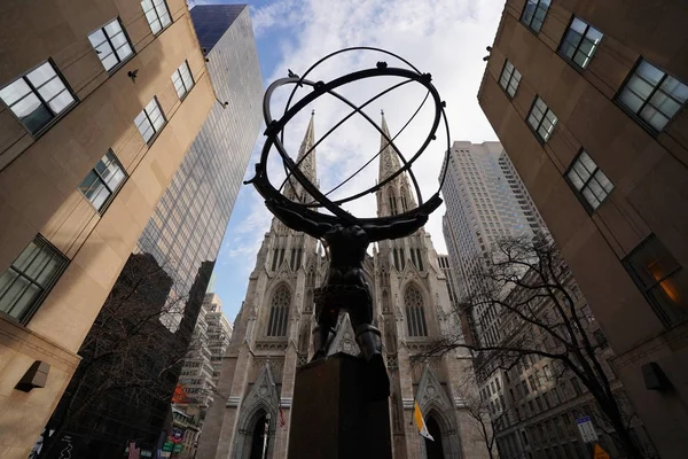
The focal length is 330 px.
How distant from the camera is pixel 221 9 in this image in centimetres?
6888

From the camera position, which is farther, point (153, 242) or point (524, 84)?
point (153, 242)

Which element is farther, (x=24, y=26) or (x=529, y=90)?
(x=529, y=90)

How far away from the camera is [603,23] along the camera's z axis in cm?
991

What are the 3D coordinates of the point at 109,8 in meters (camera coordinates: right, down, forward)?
(-7.92, -7.46, 11.07)

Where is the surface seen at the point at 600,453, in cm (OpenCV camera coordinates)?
(998, 873, 1276)

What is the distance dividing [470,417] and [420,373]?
541 cm

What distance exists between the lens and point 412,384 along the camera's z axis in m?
29.9

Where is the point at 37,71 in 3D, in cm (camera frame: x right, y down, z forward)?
(-819, -421, 875)

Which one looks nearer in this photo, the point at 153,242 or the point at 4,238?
the point at 4,238

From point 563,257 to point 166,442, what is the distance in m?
49.7

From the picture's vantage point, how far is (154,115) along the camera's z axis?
1392 cm

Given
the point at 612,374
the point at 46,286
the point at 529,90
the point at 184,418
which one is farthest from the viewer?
the point at 184,418

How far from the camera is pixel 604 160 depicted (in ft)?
32.7

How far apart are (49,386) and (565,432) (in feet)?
139

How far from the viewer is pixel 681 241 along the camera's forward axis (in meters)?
7.75

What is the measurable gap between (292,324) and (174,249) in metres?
17.3

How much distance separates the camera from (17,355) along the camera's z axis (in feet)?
27.7

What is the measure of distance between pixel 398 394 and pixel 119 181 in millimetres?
28291

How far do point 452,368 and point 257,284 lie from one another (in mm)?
21722

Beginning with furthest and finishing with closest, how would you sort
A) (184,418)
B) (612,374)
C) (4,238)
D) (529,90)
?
1. (184,418)
2. (612,374)
3. (529,90)
4. (4,238)

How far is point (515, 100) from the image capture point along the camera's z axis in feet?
49.1

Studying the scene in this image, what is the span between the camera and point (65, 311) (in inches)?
393
